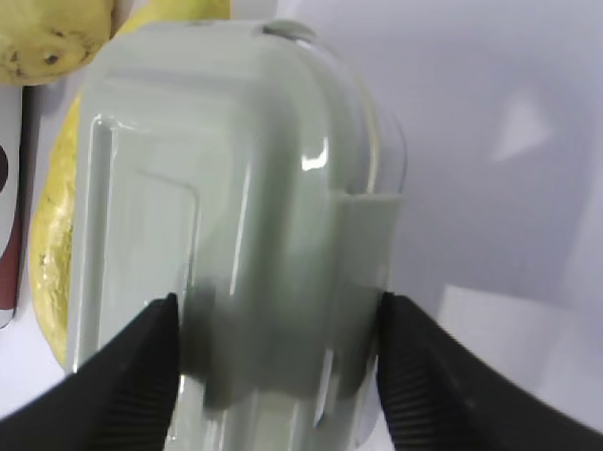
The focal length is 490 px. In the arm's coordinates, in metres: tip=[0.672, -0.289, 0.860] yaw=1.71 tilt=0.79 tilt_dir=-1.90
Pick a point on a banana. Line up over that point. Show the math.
Banana: pixel (53, 262)
Where the gripper would land: (277, 327)
Error right in the picture ~ -0.141 m
Error up in the picture ~ -0.002 m
Picture right, in the arm's axes = (cos(yaw), sin(yaw)) = (cos(1.71), sin(1.71)) = (-0.139, 0.990)
Picture up, in the arm's axes = (-sin(yaw), cos(yaw)) = (-0.990, -0.139)
Move = error right * picture right + error up * picture up = -0.141 * (-0.139, 0.990) + (-0.002) * (-0.990, -0.139) = (0.022, -0.139) m
Goal = tip + move = (0.672, -0.289) + (0.022, -0.139) = (0.694, -0.428) m
Distance to move = sqrt(0.022**2 + (-0.139)**2) = 0.141 m
Already lined up (within 0.02 m)? 0.141 >= 0.02, so no
